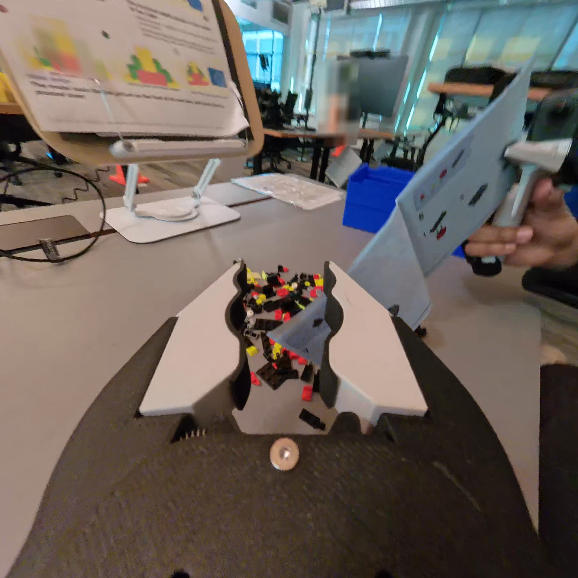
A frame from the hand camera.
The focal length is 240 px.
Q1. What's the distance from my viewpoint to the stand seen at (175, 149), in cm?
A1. Approximately 34.0 centimetres

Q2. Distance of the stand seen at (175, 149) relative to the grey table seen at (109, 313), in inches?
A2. Approximately 9.4 inches

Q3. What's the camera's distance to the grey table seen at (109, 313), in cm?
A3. Approximately 26.9 centimetres

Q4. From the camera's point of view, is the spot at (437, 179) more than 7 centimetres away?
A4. Yes

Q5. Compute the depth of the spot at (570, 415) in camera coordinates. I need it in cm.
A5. Approximately 20.3 centimetres

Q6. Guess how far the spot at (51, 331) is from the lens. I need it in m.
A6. Approximately 0.242 metres

